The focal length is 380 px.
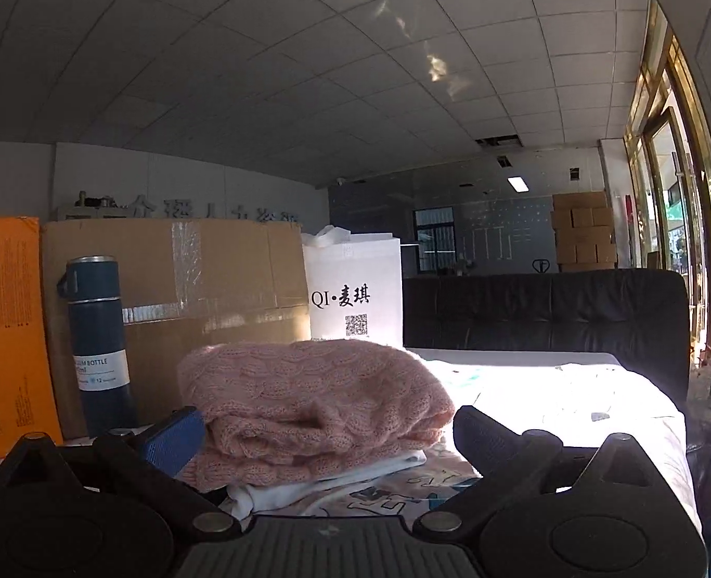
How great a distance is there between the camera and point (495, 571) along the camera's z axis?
4.2cm

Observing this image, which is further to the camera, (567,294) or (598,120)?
(598,120)

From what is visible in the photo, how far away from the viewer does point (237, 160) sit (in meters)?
4.74

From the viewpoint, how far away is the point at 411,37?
239.6 cm

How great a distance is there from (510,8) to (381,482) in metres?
2.81

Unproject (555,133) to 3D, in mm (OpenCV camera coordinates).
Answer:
(2480, -1928, 4071)

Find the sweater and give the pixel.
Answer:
[308,386]

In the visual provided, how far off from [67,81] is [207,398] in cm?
326.4

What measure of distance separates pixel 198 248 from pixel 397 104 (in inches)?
140.96

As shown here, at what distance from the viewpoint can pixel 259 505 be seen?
24.5cm

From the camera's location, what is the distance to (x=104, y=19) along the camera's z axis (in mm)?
1587

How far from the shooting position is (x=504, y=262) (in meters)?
5.94

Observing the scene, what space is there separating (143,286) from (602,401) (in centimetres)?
55.5

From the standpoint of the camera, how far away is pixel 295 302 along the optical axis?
636mm

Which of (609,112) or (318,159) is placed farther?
(318,159)

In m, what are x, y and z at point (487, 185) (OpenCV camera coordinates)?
(2.091, -1.635, 5.763)

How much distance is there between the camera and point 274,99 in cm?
324.1

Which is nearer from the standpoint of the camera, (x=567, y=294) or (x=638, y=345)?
(x=638, y=345)
